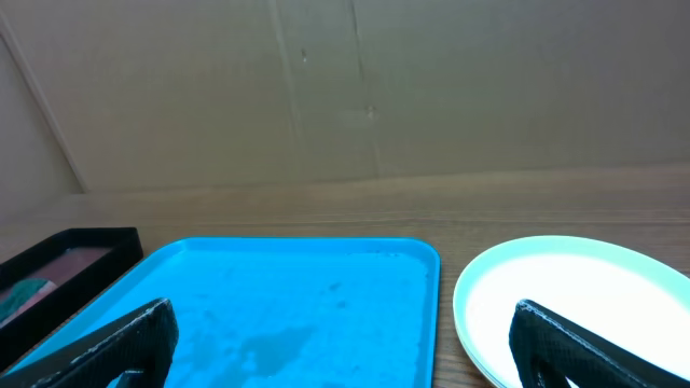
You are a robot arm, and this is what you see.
What's the camera's distance to point 177,22? (in centimetres)
64.8 centimetres
What's the camera's distance to point 534,223? (in centimetres)
43.1 centimetres
What's the camera's distance to point 550,274? (in centimetres)
33.1 centimetres
What's the camera's distance to point 195,248? (in centimetres)
52.8 centimetres
What's the camera's distance to point 300,207? (in centimetres)
60.3 centimetres
What's the camera's distance to point 199,165? (in centimetres)
77.8 centimetres
